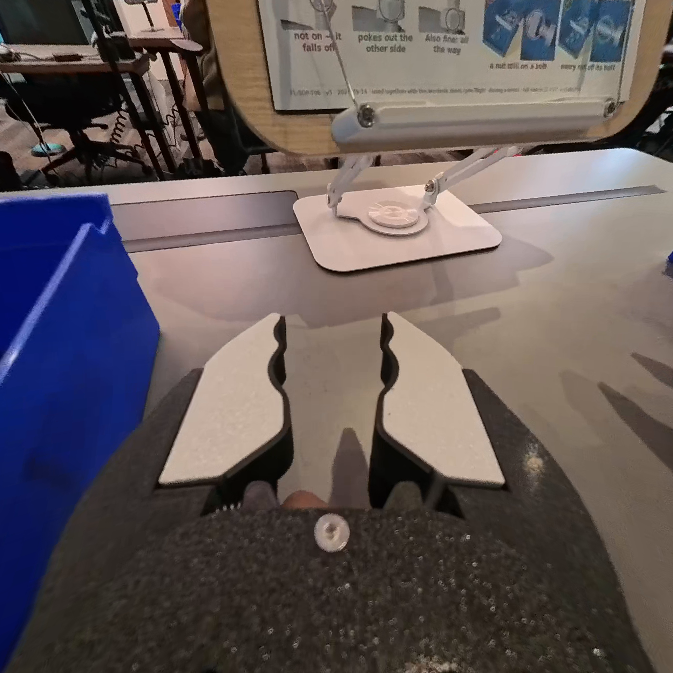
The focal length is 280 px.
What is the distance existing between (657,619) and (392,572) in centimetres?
18.6

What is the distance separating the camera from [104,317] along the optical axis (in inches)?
5.67

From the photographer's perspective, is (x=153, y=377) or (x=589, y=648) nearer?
(x=589, y=648)

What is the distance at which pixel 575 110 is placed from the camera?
19.7cm

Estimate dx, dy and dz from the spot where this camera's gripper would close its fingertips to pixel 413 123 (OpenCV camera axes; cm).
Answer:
(4.9, -12.1, 3.1)

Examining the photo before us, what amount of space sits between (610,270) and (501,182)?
22.2cm

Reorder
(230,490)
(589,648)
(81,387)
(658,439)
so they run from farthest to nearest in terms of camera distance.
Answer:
1. (658,439)
2. (81,387)
3. (230,490)
4. (589,648)

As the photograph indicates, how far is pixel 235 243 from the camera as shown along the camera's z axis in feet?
1.033

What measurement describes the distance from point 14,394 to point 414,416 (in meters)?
0.121

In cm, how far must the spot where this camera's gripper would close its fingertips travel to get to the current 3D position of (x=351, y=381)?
7.6

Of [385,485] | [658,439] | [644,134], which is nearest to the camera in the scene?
[385,485]

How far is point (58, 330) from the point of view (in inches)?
4.30

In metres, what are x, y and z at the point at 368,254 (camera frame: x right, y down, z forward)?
(0.034, -0.088, 0.302)

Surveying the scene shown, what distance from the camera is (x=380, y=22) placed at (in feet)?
0.553

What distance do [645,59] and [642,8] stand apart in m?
0.034

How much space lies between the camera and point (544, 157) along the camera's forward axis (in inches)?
20.31

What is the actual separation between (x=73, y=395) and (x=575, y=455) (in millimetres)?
268

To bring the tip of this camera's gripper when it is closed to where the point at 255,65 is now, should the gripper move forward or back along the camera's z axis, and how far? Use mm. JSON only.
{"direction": "forward", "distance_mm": 18}

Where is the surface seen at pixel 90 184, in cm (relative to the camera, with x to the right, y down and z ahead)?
(-167.9, -103.4, 192.5)

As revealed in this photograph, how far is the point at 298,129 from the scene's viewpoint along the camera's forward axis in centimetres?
17.6

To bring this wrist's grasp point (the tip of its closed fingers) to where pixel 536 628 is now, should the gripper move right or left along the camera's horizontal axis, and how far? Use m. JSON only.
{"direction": "right", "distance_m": 0.029}

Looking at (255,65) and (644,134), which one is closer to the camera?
(255,65)

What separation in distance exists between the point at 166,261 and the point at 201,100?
1536 mm

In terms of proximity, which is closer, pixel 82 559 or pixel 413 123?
pixel 82 559

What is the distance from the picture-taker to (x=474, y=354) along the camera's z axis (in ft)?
0.737

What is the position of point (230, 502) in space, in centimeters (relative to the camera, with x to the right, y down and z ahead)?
(-2.4, 3.8, 6.5)

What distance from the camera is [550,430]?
0.185 meters
